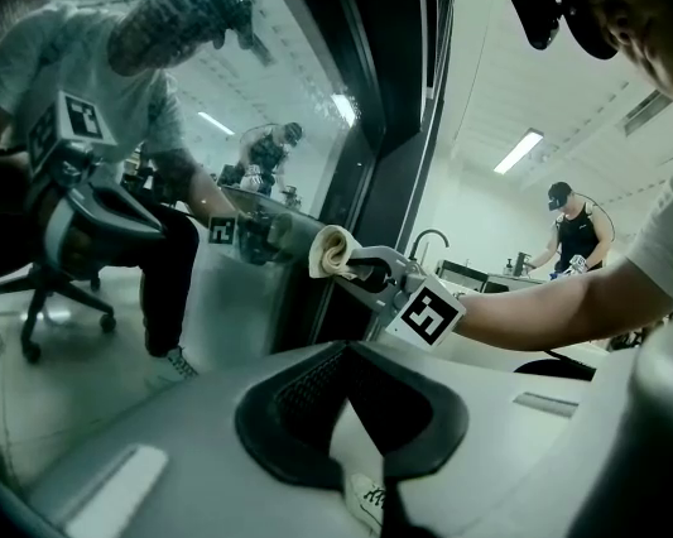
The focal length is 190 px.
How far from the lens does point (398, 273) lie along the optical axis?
0.265 metres

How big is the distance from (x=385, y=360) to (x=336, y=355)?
26 millimetres

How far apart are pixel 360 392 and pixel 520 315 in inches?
11.24

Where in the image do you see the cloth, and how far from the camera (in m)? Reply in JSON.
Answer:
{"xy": [327, 253], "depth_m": 0.271}

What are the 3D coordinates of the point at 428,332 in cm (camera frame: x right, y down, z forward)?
(10.8, 7.8, 20.9)

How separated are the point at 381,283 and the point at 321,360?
0.223 metres

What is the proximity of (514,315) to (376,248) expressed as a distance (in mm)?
238

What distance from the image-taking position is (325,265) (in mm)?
274

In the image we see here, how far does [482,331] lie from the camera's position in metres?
0.242

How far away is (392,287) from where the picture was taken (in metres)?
0.267

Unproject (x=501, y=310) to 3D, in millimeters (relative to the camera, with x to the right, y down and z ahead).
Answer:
(247, 67, 230)

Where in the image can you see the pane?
(208, 96)

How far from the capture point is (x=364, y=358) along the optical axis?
0.090m

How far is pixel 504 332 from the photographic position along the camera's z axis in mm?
223

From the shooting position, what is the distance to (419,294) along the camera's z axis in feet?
0.739

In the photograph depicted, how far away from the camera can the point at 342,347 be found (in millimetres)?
101
